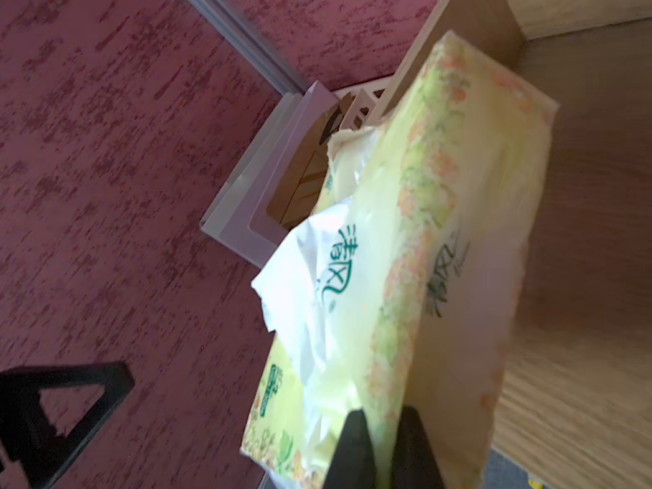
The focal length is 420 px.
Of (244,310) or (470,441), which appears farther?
(244,310)

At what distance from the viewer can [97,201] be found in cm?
61.8

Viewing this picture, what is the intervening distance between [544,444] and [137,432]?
0.649 metres

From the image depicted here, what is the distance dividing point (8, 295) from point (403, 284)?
628 mm

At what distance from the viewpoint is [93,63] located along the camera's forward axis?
1.949 feet

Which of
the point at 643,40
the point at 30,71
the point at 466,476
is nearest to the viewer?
the point at 466,476

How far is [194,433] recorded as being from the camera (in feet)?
2.408

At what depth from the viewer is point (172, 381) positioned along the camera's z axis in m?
0.703

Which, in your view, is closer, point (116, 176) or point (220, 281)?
point (116, 176)

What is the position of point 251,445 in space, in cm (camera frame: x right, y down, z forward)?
(-2.4, 6.4, 15.8)

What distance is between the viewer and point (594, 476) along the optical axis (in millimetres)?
157

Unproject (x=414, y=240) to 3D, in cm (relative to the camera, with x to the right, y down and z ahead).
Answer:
(2.2, -0.1, 10.2)

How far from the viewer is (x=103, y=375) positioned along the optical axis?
26.1 centimetres

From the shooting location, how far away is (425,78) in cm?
11.5

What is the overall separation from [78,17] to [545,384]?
2.211ft

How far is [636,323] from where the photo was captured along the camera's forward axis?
167mm

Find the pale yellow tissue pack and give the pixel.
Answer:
[441, 217]

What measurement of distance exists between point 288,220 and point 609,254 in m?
0.413
